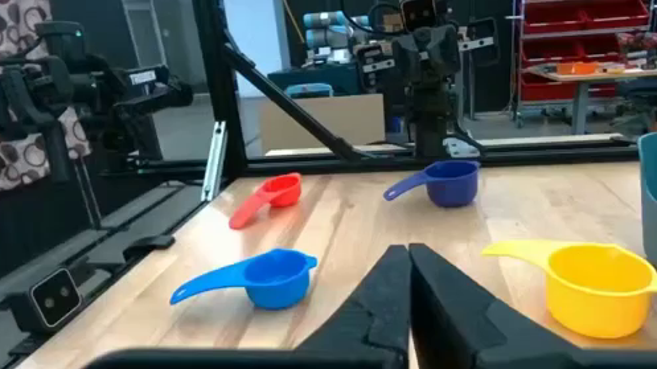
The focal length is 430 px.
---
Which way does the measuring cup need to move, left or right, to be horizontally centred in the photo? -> left
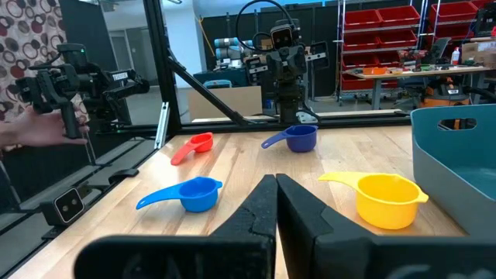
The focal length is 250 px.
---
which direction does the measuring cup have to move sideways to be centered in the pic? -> left
